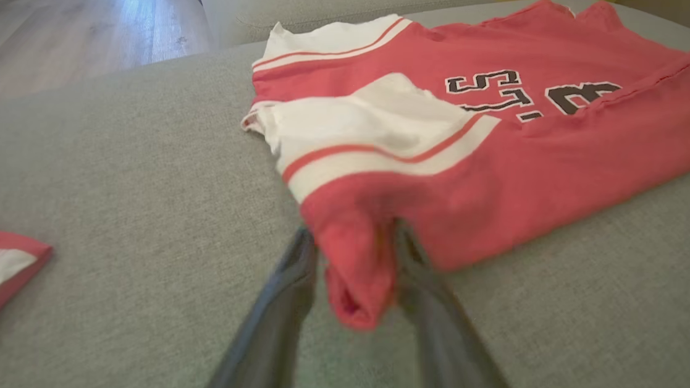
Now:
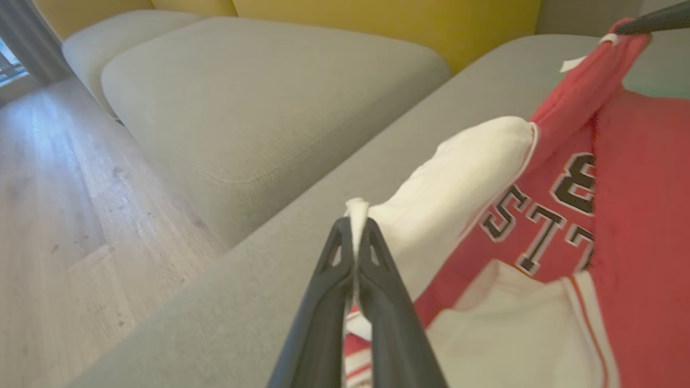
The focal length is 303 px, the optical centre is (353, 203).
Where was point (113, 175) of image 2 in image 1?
[177, 42]
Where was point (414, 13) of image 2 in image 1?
out of view
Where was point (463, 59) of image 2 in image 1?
hidden
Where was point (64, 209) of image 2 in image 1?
[128, 54]
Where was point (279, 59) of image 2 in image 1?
out of view
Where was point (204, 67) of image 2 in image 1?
out of view
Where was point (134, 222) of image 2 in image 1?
hidden
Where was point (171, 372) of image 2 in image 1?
[126, 77]
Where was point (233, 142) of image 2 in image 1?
out of view
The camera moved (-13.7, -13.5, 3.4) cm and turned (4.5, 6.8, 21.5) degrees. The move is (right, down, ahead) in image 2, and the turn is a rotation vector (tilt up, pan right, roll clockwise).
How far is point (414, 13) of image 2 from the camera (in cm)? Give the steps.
In image 1: out of view, so can't triangulate
Estimated depth ≈ 67.8 cm
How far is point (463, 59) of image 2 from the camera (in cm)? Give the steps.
In image 1: hidden, so can't triangulate
Estimated depth ≈ 67.0 cm
